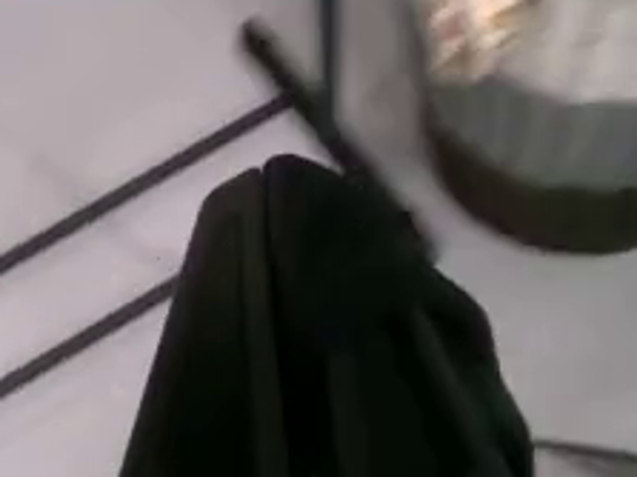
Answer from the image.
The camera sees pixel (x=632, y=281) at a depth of 109.1 centimetres.
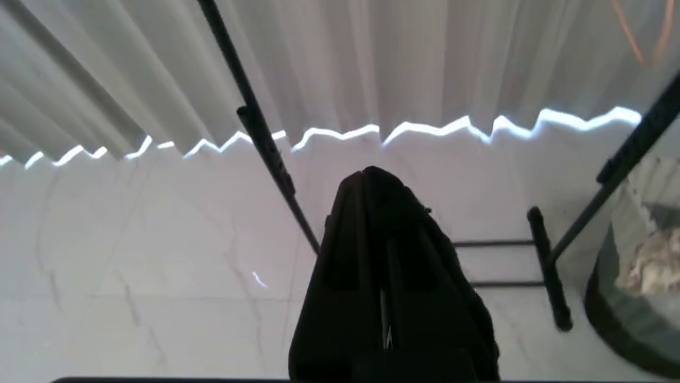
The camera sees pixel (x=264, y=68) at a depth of 121.0 centimetres.
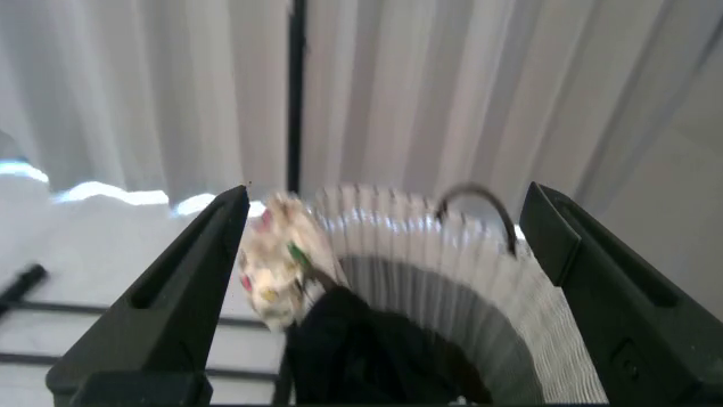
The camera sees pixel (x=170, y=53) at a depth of 107.1 centimetres.
